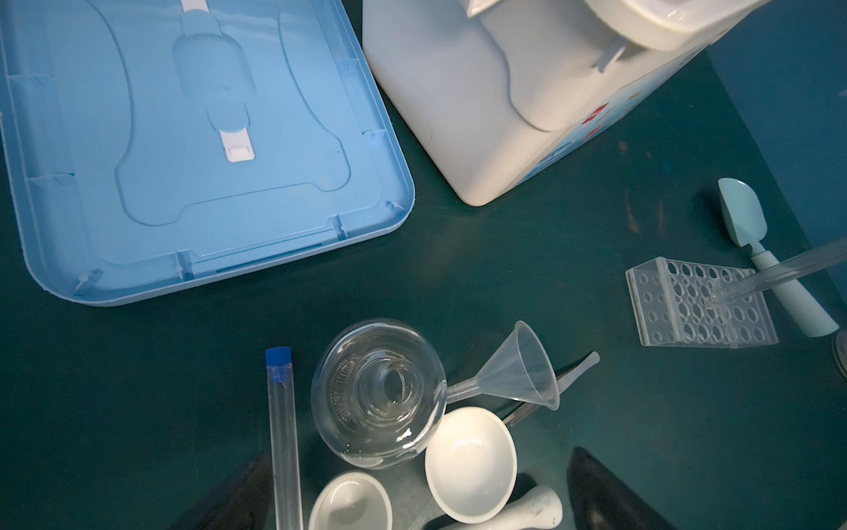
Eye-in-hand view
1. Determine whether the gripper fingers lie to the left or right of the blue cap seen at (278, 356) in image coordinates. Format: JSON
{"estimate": "right"}
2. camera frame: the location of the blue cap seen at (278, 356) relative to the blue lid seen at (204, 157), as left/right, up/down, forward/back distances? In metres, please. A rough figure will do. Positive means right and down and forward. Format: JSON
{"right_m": 0.07, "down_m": 0.13, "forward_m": -0.03}
